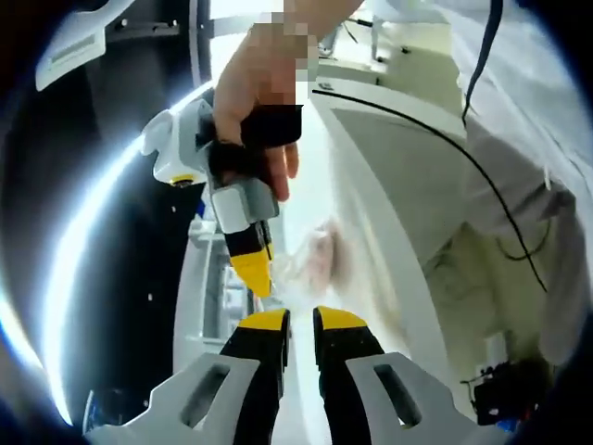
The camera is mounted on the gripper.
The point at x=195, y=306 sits 260 centimetres from the camera.
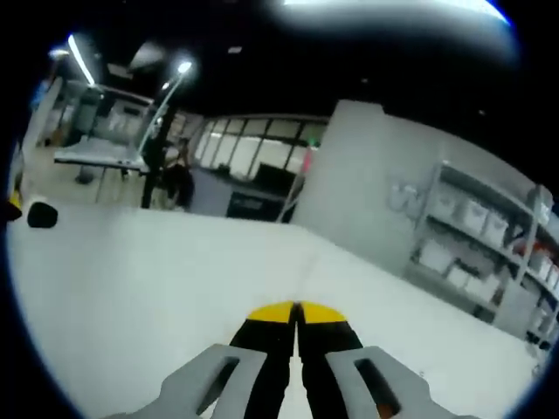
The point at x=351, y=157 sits 249 centimetres from the camera.
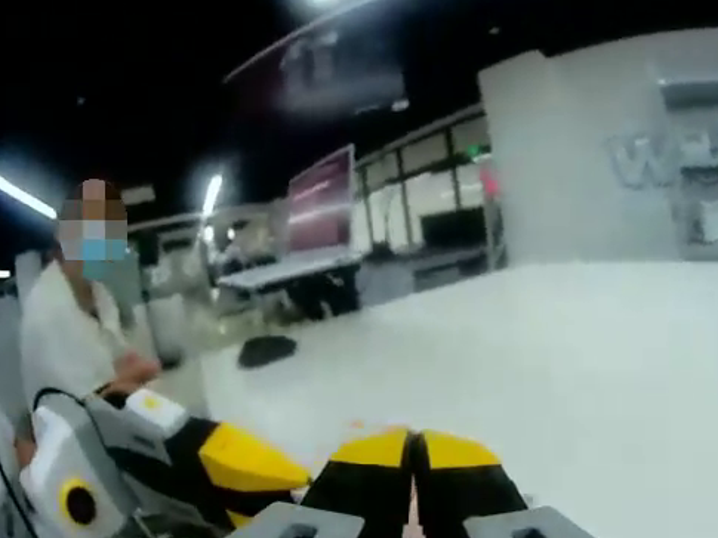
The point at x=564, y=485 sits 12 centimetres from the camera.
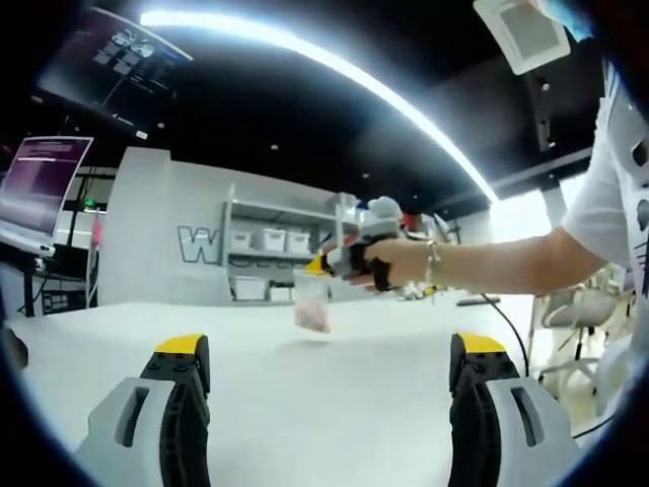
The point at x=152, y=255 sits 196 centimetres from the camera.
